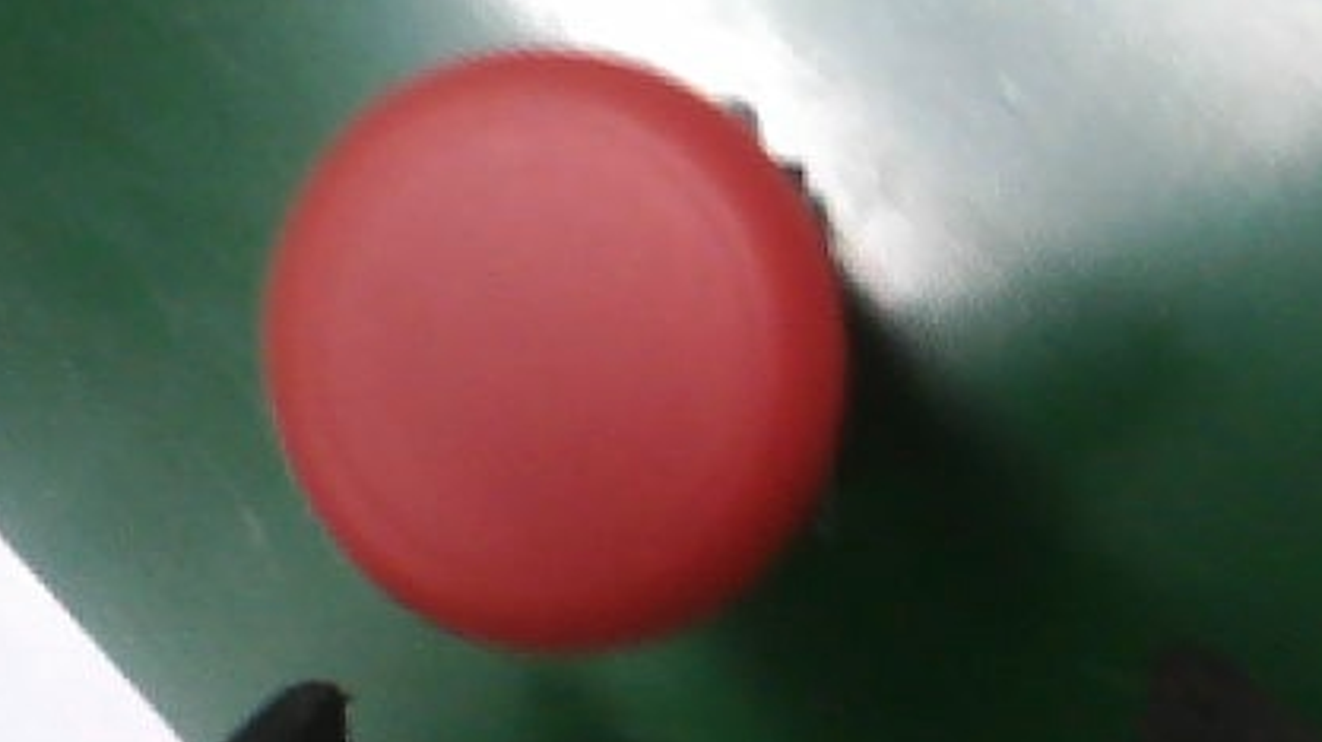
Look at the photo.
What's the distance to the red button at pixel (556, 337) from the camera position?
4.1 inches
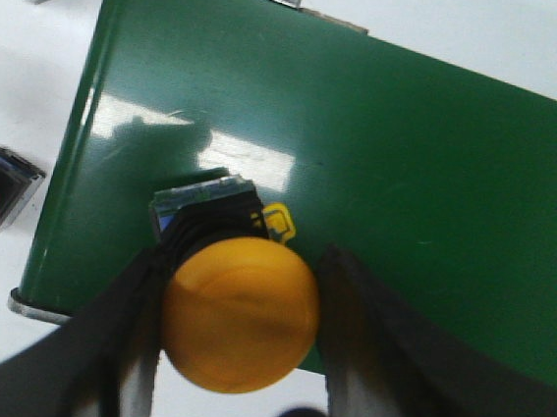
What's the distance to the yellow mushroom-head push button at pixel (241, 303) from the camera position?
4.4 inches
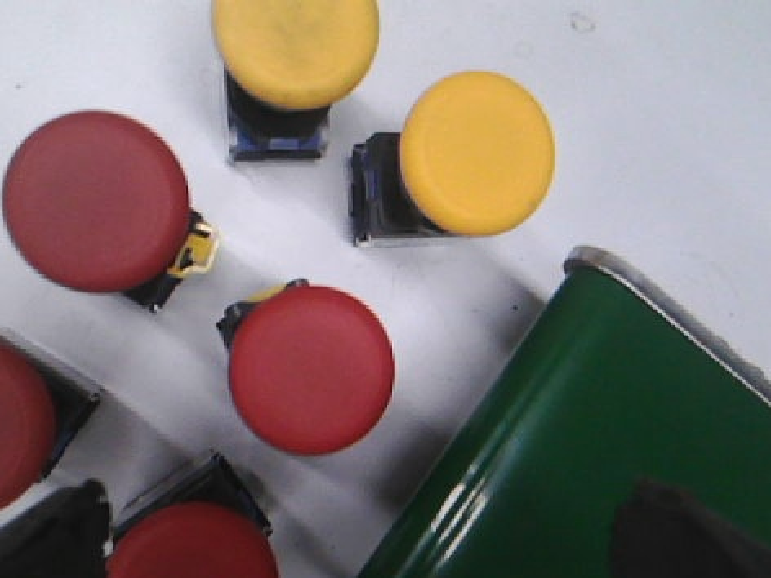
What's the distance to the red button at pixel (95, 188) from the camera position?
6.7 inches
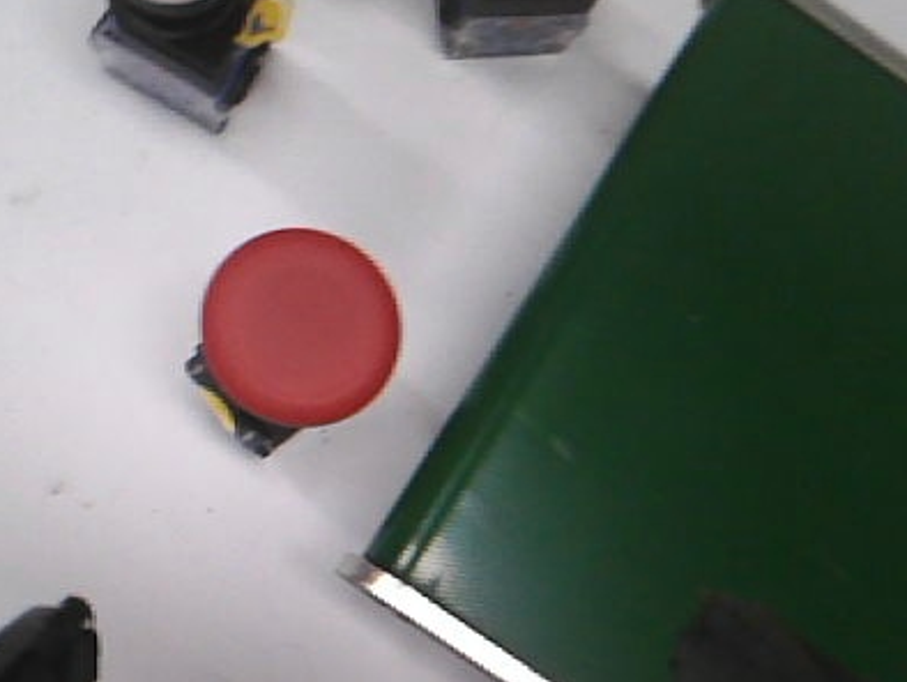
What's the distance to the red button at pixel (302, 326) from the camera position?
8.4 inches
